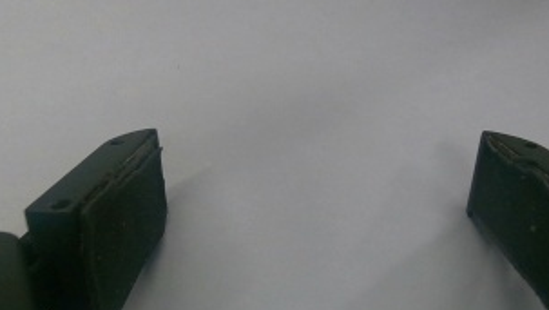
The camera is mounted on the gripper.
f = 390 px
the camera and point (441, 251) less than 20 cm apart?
yes
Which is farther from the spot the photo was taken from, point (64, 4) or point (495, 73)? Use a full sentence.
Of point (64, 4) and point (495, 73), the one sitting further away is point (64, 4).
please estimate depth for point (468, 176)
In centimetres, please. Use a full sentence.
Measured from the camera, point (468, 176) is 10.9 cm away.
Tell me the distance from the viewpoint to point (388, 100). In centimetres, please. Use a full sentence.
Looking through the camera, point (388, 100) is about 12.6 cm away.
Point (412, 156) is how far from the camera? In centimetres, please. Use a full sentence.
Looking through the camera, point (412, 156) is about 11.3 cm away.
